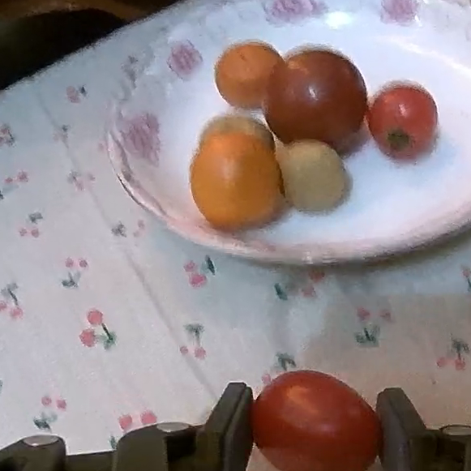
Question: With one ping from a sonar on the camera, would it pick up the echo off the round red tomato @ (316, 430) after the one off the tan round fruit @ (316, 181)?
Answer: no

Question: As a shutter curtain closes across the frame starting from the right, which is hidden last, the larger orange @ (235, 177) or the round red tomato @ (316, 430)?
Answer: the larger orange

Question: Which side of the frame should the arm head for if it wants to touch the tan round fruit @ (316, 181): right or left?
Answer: right

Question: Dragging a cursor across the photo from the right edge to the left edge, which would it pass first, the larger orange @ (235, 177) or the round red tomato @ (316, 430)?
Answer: the round red tomato

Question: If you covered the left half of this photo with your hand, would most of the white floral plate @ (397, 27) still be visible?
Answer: yes

